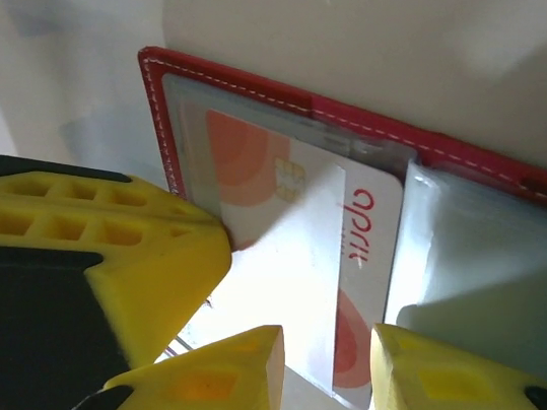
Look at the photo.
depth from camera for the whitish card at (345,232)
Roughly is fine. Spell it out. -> Nine centimetres
